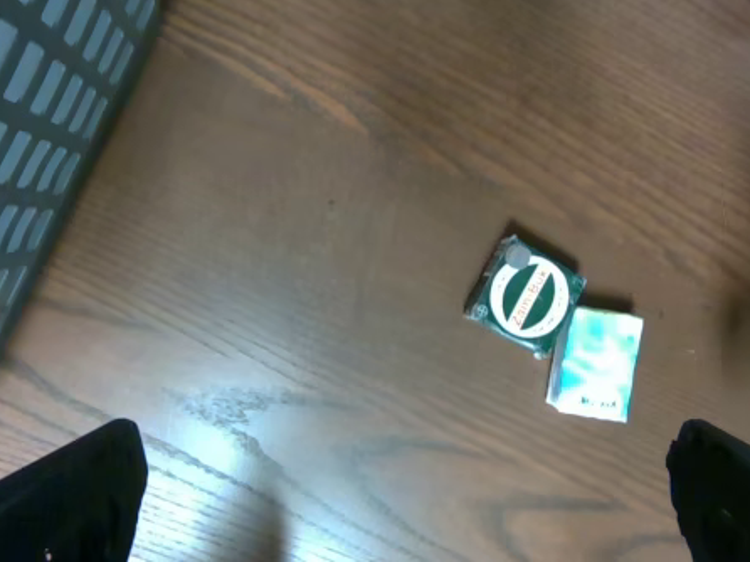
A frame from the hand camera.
Q: Planning a pinch grasp on the green packet at x=523, y=298: how wide is it?
A) 0.29 m
B) 0.14 m
C) 0.06 m
A: C
